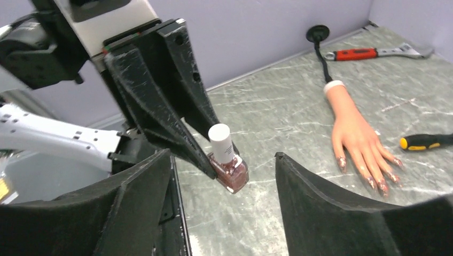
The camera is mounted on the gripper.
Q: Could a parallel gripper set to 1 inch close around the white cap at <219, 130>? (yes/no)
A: Yes.
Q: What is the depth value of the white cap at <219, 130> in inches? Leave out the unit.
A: 6.7
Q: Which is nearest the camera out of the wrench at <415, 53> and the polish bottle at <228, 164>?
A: polish bottle
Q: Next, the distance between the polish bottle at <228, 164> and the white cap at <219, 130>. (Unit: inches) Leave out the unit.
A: 1.3
